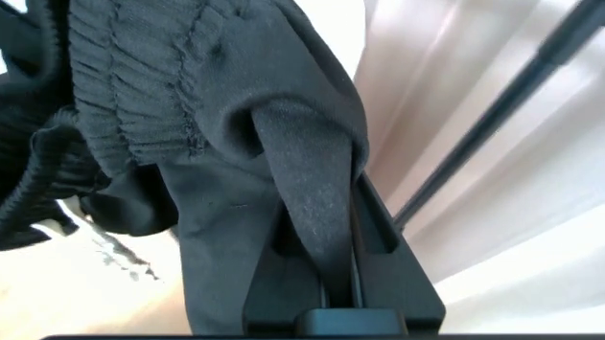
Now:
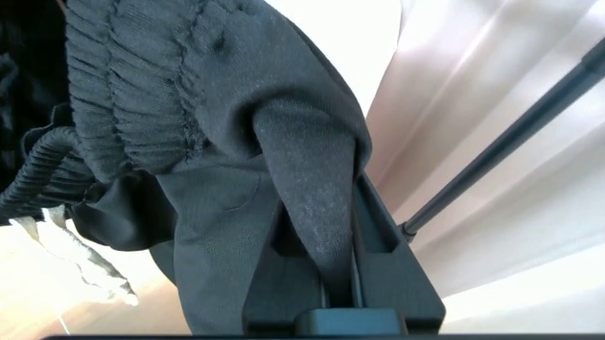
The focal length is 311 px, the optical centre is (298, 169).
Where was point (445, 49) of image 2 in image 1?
[421, 31]
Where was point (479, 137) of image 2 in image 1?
[462, 114]
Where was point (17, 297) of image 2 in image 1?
[16, 320]
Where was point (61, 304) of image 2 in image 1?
[63, 321]
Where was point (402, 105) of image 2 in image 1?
[384, 90]
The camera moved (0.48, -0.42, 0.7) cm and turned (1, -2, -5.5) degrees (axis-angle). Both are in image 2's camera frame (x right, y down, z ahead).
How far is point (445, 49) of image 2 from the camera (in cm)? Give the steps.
In image 1: (421, 31)
Lens distortion: small
With the camera's turn undone = (421, 31) rotated by (-1, 2, 5.5) degrees = (445, 48)
Disparity in y = 48 − 49 = -1 px, too small to triangulate
Estimated depth ≈ 48.6 cm
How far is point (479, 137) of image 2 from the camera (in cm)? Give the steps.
In image 1: (462, 114)
Lens distortion: small
With the camera's turn undone = (462, 114) rotated by (-1, 2, 5.5) degrees = (480, 135)
Disparity in y = 135 − 137 = -2 px, too small to triangulate
Estimated depth ≈ 45.4 cm
